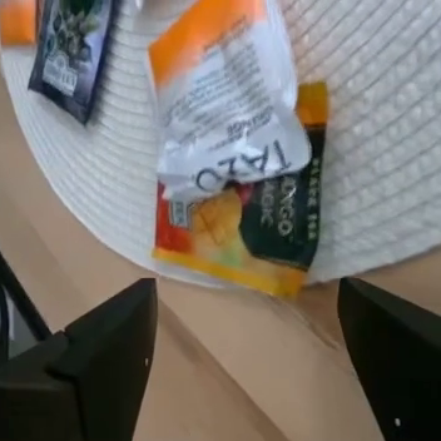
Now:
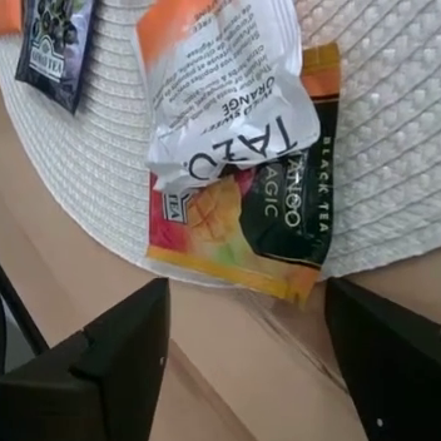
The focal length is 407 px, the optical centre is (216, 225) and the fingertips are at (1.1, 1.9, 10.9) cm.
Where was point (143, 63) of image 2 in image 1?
[154, 84]
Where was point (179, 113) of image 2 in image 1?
[188, 131]
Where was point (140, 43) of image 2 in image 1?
[152, 66]
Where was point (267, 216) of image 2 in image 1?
[263, 224]
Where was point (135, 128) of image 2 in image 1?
[144, 141]
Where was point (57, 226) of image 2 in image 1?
[64, 227]
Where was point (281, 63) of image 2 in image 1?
[278, 95]
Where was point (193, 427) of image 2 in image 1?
[193, 394]
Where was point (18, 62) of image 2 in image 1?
[31, 72]
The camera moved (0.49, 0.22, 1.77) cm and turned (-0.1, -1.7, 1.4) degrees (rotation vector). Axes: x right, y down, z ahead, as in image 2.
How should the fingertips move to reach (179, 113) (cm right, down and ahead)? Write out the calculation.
In image 1: (188, 131)
Lens distortion: small
Corrected for the turn = (188, 131) rotated by (0.1, 1.7, -1.4) degrees = (198, 131)
Shift in x = 198 - 179 = 19 px
Pixels from centre = 198 - 216 = -18 px
Depth = (focal length * move right - pixels from centre * move ahead) / shift = (407 * 0.49 - (-18) * 1.77) / 19 = (199.43 - (-31.86)) / 19 = 231.29 / 19 = 12.2 cm
Right of the camera = (x - centre x) * depth / focal length = (179 - 216) * 12.2 / 407 = -1.1 cm
Down from the camera = (y - centre y) * depth / focal length = (113 - 225) * 12.2 / 407 = -3.4 cm
From the fingertips = (right, down, depth) - fingertips = (-1.1, -3.4, 12.2) - (1.1, 1.9, 10.9) = (-2.2, -5.3, 1.3) cm
Between the fingers? no
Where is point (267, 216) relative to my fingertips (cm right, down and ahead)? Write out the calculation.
In image 1: (263, 224)
Lens distortion: small
Corrected for the turn = (263, 224) rotated by (0.1, 1.7, -1.4) degrees = (275, 222)
Shift in x = 275 - 267 = 8 px, too small to triangulate
Depth ≈ 11.7 cm
Right of the camera = (x - centre x) * depth / focal length = (267 - 216) * 11.7 / 407 = 1.5 cm
Down from the camera = (y - centre y) * depth / focal length = (216 - 225) * 11.7 / 407 = -0.3 cm
From the fingertips = (right, down, depth) - fingertips = (1.5, -0.3, 11.7) - (1.1, 1.9, 10.9) = (0.4, -2.2, 0.8) cm
Between the fingers? maybe
